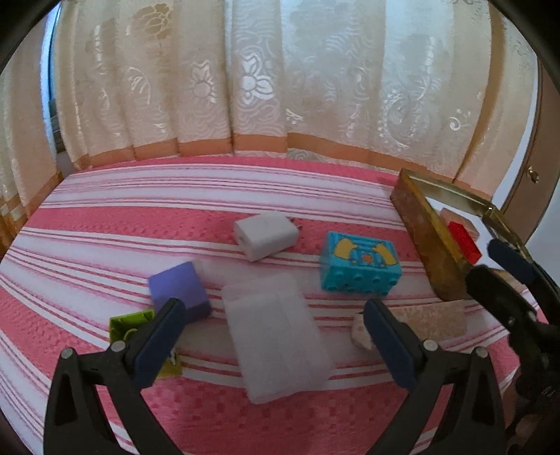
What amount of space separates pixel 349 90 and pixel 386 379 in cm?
36.5

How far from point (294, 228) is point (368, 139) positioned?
0.265 m

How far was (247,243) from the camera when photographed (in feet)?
0.573

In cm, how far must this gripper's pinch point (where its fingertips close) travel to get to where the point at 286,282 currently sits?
4.1

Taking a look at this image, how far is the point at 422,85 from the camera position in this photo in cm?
22.6

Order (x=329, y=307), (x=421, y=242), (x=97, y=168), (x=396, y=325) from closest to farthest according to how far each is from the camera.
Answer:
(x=396, y=325)
(x=329, y=307)
(x=421, y=242)
(x=97, y=168)

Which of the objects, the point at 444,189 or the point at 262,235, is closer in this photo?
the point at 262,235

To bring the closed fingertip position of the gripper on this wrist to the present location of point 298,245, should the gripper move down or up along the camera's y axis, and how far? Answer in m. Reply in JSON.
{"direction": "up", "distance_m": 0.029}

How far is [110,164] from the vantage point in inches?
12.41

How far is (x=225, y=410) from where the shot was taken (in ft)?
0.319

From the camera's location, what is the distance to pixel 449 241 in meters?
0.157

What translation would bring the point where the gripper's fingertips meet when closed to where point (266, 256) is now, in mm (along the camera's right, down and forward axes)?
(-6, -19, 59)

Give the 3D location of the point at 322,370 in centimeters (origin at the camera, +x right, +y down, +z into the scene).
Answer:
(2.9, 7.7, 10.7)

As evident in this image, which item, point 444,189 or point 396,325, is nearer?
point 396,325

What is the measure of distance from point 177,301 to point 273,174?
246mm

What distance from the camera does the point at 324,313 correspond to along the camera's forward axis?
0.154 metres

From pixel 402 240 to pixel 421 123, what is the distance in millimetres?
252

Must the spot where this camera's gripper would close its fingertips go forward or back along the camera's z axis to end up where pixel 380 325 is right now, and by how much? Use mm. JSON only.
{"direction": "back", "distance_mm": 45}

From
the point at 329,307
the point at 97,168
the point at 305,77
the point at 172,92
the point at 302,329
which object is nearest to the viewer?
the point at 302,329

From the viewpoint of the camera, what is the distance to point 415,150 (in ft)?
1.078

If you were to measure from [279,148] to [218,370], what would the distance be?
326 millimetres

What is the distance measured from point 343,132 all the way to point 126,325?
38.4 cm

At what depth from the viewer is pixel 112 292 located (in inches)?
5.63

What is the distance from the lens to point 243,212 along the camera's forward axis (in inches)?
9.22

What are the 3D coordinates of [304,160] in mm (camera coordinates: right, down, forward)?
(53, -136, 351)

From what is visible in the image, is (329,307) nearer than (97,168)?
Yes

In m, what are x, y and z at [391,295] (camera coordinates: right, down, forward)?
(0.107, 0.051, 0.169)
